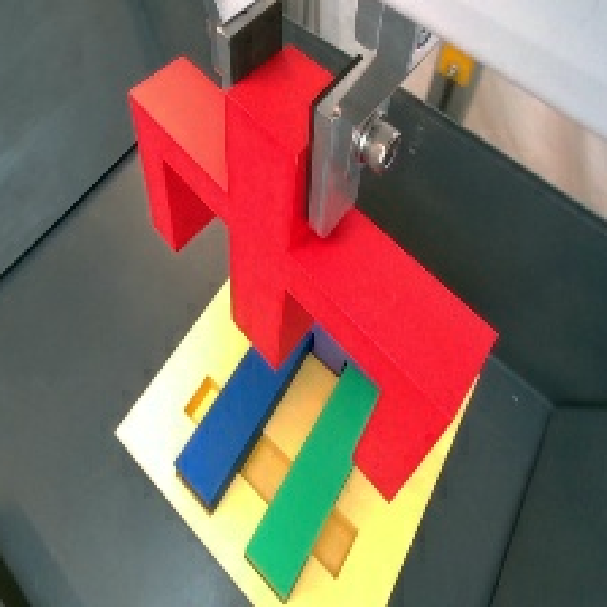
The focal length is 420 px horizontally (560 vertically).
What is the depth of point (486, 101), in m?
0.466
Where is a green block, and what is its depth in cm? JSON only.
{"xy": [321, 470], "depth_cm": 31.9}
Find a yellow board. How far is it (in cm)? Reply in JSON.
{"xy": [169, 418], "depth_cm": 36.3}
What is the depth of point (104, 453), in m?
0.401
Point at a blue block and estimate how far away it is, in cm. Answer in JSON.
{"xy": [239, 415], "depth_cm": 33.7}
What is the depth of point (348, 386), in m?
0.347
